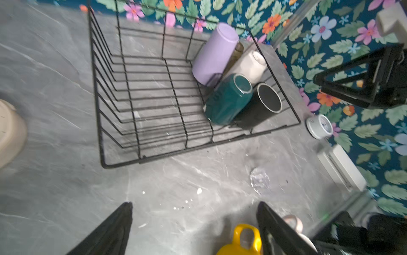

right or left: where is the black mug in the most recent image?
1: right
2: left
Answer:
1
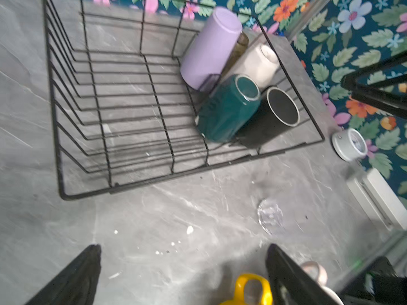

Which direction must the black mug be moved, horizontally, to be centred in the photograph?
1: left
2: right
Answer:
1
